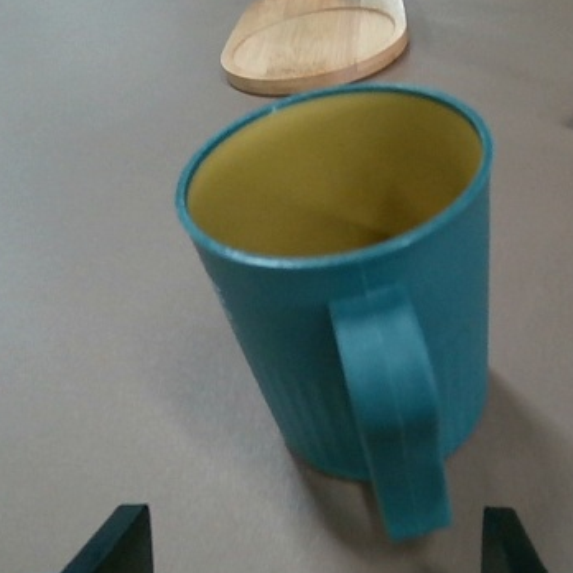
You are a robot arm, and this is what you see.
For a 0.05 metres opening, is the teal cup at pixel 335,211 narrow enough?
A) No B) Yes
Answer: A
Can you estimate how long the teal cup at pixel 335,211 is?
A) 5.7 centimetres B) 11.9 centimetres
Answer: B
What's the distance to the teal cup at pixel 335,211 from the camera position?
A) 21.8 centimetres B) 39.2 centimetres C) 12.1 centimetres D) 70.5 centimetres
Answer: A
